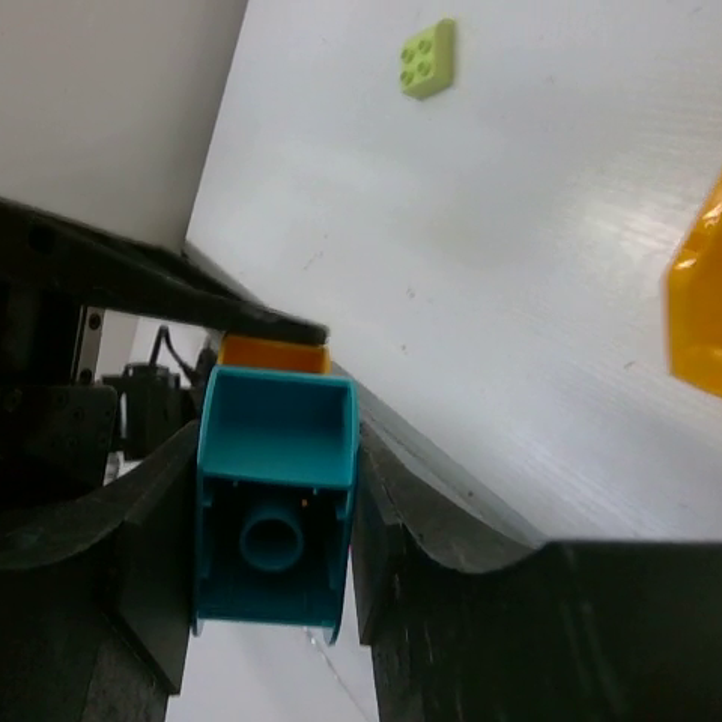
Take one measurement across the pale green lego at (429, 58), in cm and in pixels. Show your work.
Physical span ≈ 3.7 cm
Opposite edges: (400, 57), (453, 59)
Apparent span = √((453 − 400)² + (59 − 57)²) = 53 px
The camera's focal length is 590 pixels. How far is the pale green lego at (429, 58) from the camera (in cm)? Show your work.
Depth = focal length × physical span / apparent span = 590 × 3.7 / 53 = 41.2 cm
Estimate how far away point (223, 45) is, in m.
0.720
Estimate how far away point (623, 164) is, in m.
0.314
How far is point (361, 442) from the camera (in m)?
0.123
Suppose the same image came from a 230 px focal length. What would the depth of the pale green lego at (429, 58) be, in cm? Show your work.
Depth = focal length × physical span / apparent span = 230 × 3.7 / 53 = 16.1 cm
